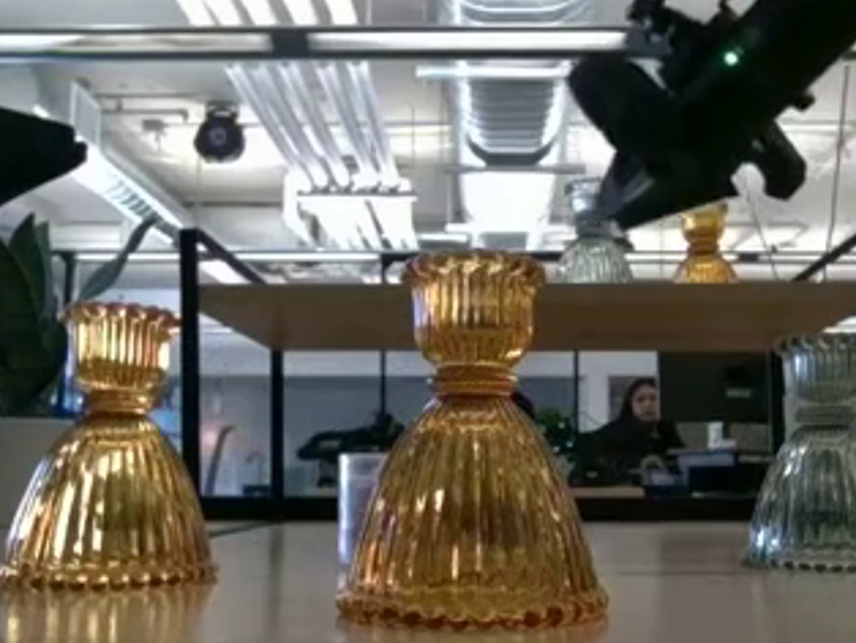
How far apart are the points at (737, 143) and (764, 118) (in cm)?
2.0
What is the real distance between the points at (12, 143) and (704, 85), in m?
0.36
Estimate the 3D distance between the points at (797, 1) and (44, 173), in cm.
39.9
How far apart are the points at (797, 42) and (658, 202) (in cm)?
13.8
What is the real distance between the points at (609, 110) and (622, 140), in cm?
1.8
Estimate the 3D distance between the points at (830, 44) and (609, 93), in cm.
12.0
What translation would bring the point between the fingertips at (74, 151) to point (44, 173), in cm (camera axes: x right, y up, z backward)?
-1.9, -0.9, -0.7
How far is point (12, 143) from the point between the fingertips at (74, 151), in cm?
3.1
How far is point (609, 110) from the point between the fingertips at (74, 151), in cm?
27.5
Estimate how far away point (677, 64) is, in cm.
52.1
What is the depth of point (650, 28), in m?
0.52
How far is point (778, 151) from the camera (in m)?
0.57
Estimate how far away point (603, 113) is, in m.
0.48
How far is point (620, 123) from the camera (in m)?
0.47
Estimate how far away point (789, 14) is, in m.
0.47
